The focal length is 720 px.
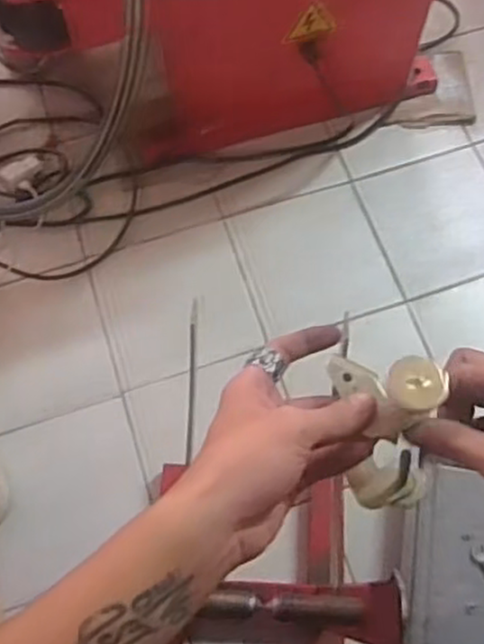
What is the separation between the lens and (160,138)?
1067 mm

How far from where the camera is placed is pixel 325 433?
1.305 ft

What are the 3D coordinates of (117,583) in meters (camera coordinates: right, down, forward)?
(-0.060, 0.125, 0.361)

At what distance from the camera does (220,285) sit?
1020 mm

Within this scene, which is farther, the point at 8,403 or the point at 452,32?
the point at 452,32

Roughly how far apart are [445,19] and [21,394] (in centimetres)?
94.6

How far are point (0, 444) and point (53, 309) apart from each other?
0.191 m

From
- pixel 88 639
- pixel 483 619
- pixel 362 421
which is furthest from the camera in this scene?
pixel 483 619

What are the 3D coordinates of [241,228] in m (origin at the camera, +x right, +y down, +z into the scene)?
(-0.001, -0.142, 1.067)

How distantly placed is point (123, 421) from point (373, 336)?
36.1 centimetres

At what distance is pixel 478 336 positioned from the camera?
1.004m

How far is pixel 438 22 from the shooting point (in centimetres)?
122.5

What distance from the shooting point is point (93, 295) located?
101.5 centimetres

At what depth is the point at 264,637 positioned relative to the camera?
0.881 metres

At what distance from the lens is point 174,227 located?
1.061 m

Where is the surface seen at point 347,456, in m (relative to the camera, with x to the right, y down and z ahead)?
(0.061, 0.076, 0.422)

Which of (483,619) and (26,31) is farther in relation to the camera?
(483,619)

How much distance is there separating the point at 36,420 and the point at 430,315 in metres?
0.552

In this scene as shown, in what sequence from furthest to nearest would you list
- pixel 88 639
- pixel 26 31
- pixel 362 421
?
pixel 26 31, pixel 362 421, pixel 88 639

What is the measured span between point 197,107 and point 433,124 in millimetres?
387

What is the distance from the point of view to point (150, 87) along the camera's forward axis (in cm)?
100.6

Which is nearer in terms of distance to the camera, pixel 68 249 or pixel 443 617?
pixel 443 617

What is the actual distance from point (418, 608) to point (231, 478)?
2.022 feet
